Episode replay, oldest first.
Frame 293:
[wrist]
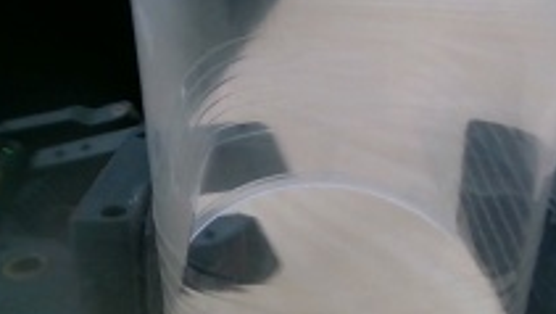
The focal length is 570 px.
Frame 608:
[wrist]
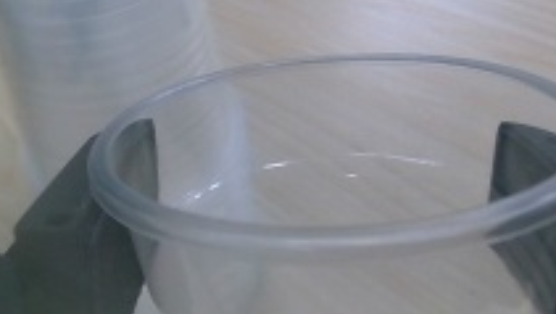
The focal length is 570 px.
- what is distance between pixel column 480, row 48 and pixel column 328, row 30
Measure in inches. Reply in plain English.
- The real-world distance between pixel column 480, row 48 and pixel column 328, row 30 is approximately 3.8 inches.
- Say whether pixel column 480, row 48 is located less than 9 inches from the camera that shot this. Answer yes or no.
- No
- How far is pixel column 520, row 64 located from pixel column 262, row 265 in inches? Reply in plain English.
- The actual distance between pixel column 520, row 64 and pixel column 262, row 265 is close to 12.6 inches.
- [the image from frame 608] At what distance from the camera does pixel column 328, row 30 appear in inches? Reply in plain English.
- Seen from the camera, pixel column 328, row 30 lies at a depth of 14.5 inches.
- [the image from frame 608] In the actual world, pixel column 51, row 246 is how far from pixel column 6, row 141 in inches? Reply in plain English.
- A straight line from pixel column 51, row 246 to pixel column 6, row 141 would be 10.7 inches long.
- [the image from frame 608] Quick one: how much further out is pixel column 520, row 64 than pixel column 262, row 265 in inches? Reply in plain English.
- The depth gap between pixel column 262, row 265 and the farther pixel column 520, row 64 is 10.9 inches.
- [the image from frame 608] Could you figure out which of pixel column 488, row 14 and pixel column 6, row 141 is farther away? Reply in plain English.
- Comparing pixel column 6, row 141 and pixel column 488, row 14, the more distant object is pixel column 488, row 14.
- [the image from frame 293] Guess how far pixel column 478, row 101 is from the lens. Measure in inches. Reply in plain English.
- In camera coordinates, pixel column 478, row 101 has a depth of 2.5 inches.
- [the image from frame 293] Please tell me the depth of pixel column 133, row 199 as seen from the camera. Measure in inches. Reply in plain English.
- The z-distance from the camera to pixel column 133, row 199 is 2.8 inches.
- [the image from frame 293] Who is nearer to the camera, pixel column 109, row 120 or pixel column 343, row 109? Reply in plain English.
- Between pixel column 109, row 120 and pixel column 343, row 109, the one closer to the camera is pixel column 343, row 109.
